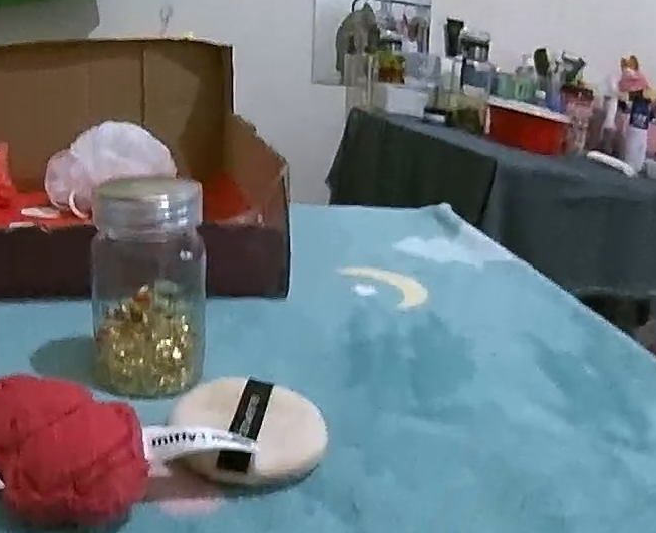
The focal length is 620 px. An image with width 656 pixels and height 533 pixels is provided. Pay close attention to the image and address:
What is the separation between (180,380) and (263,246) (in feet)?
0.344

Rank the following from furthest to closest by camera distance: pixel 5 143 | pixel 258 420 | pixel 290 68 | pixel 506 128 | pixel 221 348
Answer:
pixel 290 68 → pixel 506 128 → pixel 5 143 → pixel 221 348 → pixel 258 420

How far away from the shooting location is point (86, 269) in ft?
0.963

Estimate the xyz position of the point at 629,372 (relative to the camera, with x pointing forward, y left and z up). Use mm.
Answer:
(302, -165, -47)

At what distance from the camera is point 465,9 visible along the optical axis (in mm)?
1441

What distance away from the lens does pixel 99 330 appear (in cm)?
21.9

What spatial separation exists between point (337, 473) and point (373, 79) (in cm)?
130.9

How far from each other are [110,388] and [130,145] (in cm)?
26.7

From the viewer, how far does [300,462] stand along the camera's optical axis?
0.182 metres

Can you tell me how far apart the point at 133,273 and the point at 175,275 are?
0.049 ft

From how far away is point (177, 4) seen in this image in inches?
49.87

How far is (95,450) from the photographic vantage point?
0.147m

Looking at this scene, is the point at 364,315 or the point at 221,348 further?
the point at 364,315

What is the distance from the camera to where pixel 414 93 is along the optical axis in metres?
1.373

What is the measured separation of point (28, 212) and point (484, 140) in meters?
0.862

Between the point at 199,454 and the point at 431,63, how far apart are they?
4.495 feet

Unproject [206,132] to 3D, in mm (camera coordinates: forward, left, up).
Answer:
(535, 102, 120)

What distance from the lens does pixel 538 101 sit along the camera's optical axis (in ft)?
4.578

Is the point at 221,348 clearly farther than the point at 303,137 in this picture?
No

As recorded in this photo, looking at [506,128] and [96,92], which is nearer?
[96,92]

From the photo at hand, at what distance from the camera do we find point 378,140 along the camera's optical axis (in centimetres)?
125.3

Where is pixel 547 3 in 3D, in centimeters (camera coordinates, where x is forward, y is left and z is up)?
(149.0, -62.5, 70.7)

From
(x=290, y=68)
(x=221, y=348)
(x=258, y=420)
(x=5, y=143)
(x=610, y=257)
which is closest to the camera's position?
(x=258, y=420)
